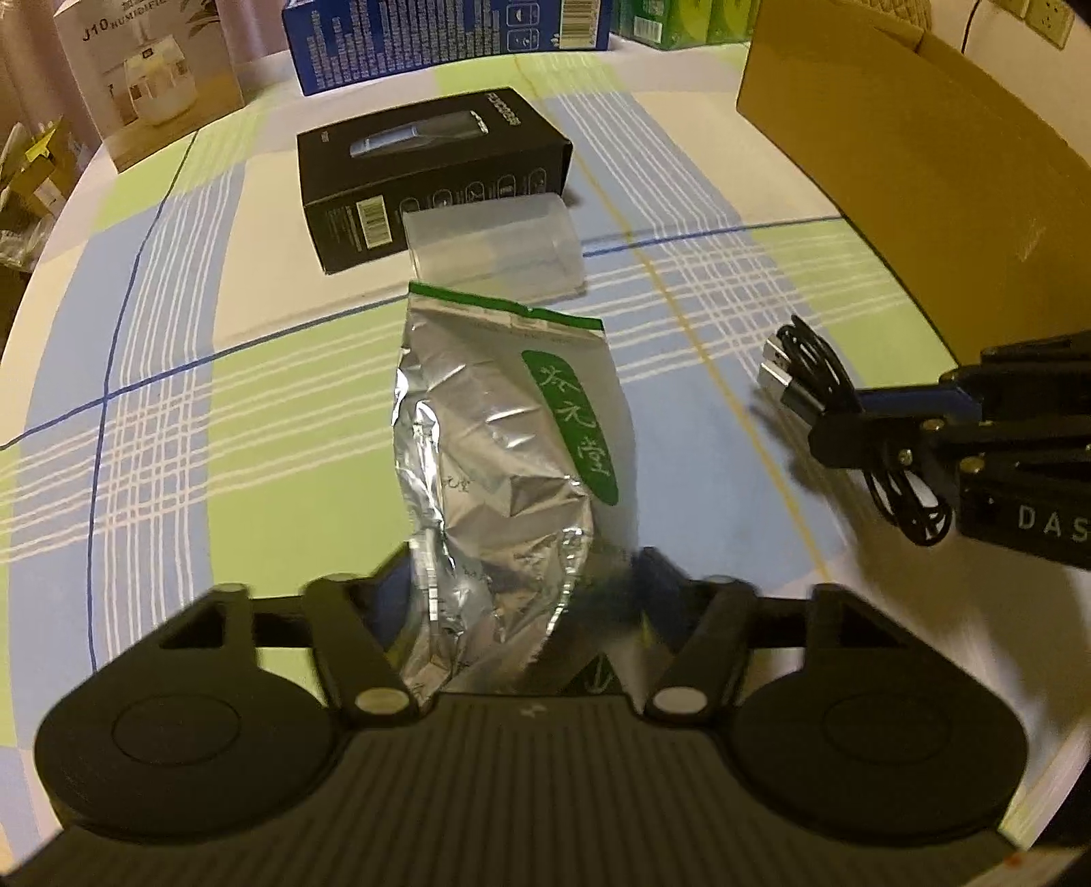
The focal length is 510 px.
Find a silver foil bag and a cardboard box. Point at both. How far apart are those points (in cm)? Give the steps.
Silver foil bag: pixel (513, 426), depth ≈ 13.8 cm
Cardboard box: pixel (895, 112), depth ≈ 19.0 cm
Difference across the image ≈ 27.8 cm
Depth difference = 19.0 − 13.8 = 5.2 cm
Straight-line distance = √(difference across the image² + depth difference²) = √(27.8² + 5.2²) = 28.3 cm
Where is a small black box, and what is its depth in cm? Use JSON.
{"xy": [376, 168], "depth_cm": 20.4}
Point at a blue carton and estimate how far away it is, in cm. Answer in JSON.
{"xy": [339, 41], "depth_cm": 29.8}
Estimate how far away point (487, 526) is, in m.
0.127
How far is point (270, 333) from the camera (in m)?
0.213
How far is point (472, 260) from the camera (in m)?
0.203
